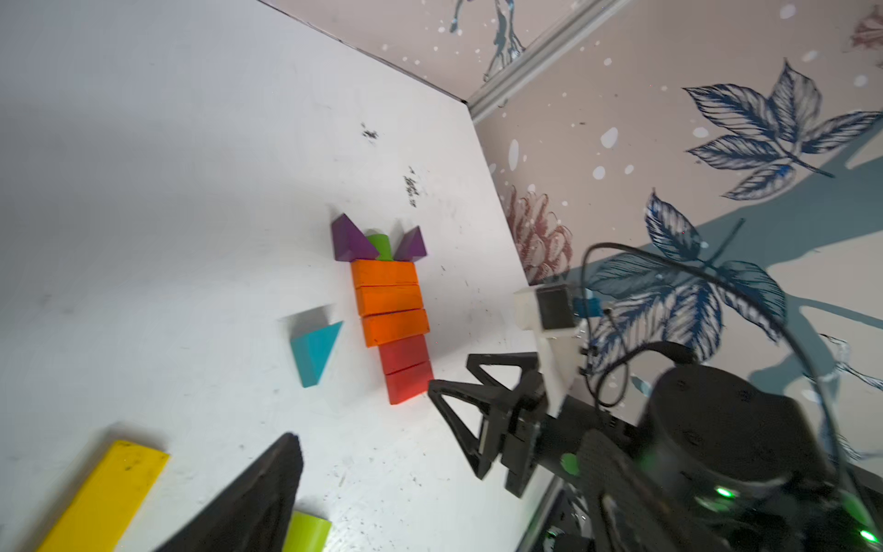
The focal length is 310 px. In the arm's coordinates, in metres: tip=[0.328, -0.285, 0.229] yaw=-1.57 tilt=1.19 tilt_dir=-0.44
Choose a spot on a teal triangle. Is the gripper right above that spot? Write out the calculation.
Teal triangle: pixel (314, 346)
Spot straight below the gripper: (223, 456)
Error right in the image ≈ 0.036 m
Error up in the image ≈ 0.077 m
Image right, in the arm's axes = (cos(yaw), sin(yaw)) = (cos(-1.57), sin(-1.57)) = (0.001, -1.000)
Image up, in the arm's axes = (-sin(yaw), cos(yaw)) = (1.000, 0.001)
Move = error right * image right + error up * image up = 0.036 * (0.001, -1.000) + 0.077 * (1.000, 0.001) = (0.077, -0.036) m
Target = tip + move = (0.328, -0.285) + (0.077, -0.036) = (0.405, -0.321) m
Distance to move = sqrt(0.077^2 + (-0.036)^2) = 0.085 m
Lined up (within 0.02 m)? 0.085 >= 0.02, so no
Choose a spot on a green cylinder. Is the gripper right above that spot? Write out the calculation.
Green cylinder: pixel (308, 530)
Spot straight below the gripper: (223, 456)
Error right in the image ≈ 0.067 m
Error up in the image ≈ -0.045 m
Image right, in the arm's axes = (cos(yaw), sin(yaw)) = (cos(-1.57), sin(-1.57)) = (0.001, -1.000)
Image up, in the arm's axes = (-sin(yaw), cos(yaw)) = (1.000, 0.001)
Move = error right * image right + error up * image up = 0.067 * (0.001, -1.000) + (-0.045) * (1.000, 0.001) = (-0.045, -0.067) m
Target = tip + move = (0.328, -0.285) + (-0.045, -0.067) = (0.283, -0.352) m
Distance to move = sqrt((-0.045)^2 + (-0.067)^2) = 0.081 m
Lined up (within 0.02 m)? 0.081 >= 0.02, so no
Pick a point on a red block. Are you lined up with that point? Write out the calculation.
Red block: pixel (409, 382)
Spot straight below the gripper: (223, 456)
Error right in the image ≈ 0.158 m
Error up in the image ≈ 0.069 m
Image right, in the arm's axes = (cos(yaw), sin(yaw)) = (cos(-1.57), sin(-1.57)) = (0.001, -1.000)
Image up, in the arm's axes = (-sin(yaw), cos(yaw)) = (1.000, 0.001)
Move = error right * image right + error up * image up = 0.158 * (0.001, -1.000) + 0.069 * (1.000, 0.001) = (0.069, -0.158) m
Target = tip + move = (0.328, -0.285) + (0.069, -0.158) = (0.397, -0.443) m
Distance to move = sqrt(0.069^2 + (-0.158)^2) = 0.172 m
Lined up (within 0.02 m)? 0.172 >= 0.02, so no
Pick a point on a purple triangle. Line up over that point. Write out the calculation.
Purple triangle: pixel (354, 248)
Spot straight below the gripper: (223, 456)
Error right in the image ≈ 0.058 m
Error up in the image ≈ 0.180 m
Image right, in the arm's axes = (cos(yaw), sin(yaw)) = (cos(-1.57), sin(-1.57)) = (0.001, -1.000)
Image up, in the arm's axes = (-sin(yaw), cos(yaw)) = (1.000, 0.001)
Move = error right * image right + error up * image up = 0.058 * (0.001, -1.000) + 0.180 * (1.000, 0.001) = (0.180, -0.058) m
Target = tip + move = (0.328, -0.285) + (0.180, -0.058) = (0.508, -0.343) m
Distance to move = sqrt(0.180^2 + (-0.058)^2) = 0.189 m
Lined up before moving (within 0.02 m)? 0.189 >= 0.02, so no
